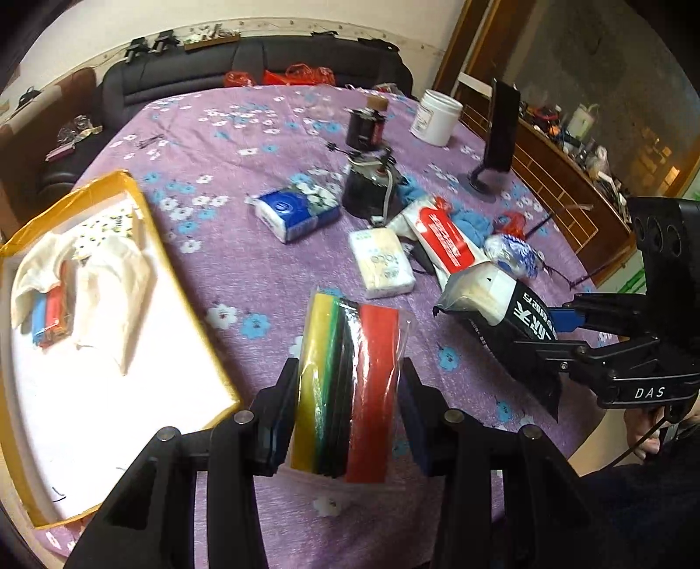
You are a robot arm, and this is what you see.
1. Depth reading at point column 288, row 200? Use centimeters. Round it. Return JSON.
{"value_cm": 25}
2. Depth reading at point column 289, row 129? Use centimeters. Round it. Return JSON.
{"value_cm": 39}
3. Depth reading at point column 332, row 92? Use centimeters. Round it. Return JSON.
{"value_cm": 55}
